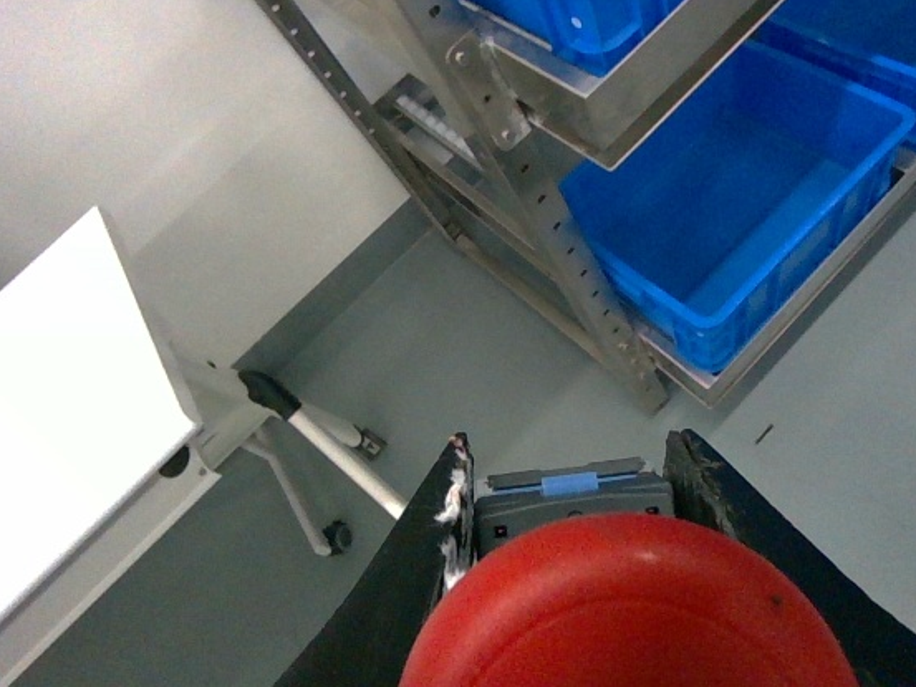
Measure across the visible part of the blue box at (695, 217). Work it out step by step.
Actual size ~ 42.5 cm
Edge pixels: (623, 295), (829, 75)
Apparent size = sqrt((829 - 623)**2 + (295 - 75)**2) = 301 px
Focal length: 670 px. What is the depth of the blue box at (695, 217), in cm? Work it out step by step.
Distance = focal length * actual size / apparent size = 670 * 42.5 / 301 = 94.6 cm
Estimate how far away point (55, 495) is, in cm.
60.6
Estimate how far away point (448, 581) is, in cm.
7.1
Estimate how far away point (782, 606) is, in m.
0.066
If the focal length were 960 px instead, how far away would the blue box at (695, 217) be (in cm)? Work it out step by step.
Distance = focal length * actual size / apparent size = 960 * 42.5 / 301 = 135.5 cm
